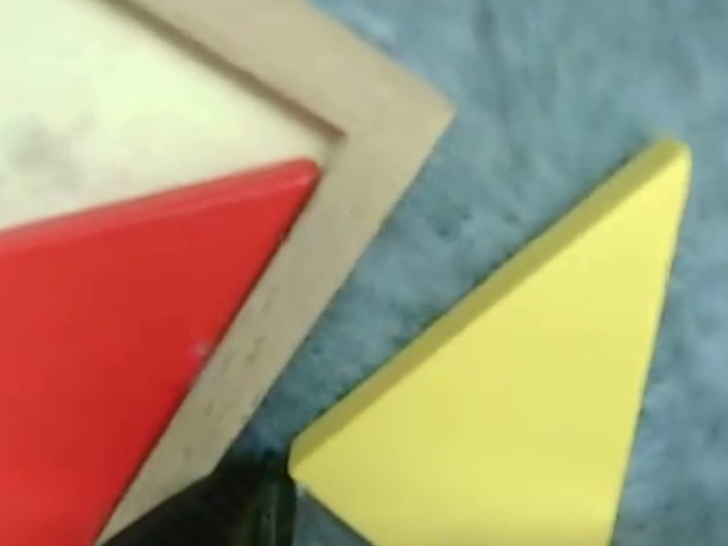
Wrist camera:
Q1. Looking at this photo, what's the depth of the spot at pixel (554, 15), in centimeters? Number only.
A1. 9

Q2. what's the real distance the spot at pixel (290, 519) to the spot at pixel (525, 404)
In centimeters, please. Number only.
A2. 4

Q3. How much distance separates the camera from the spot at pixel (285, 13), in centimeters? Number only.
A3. 8

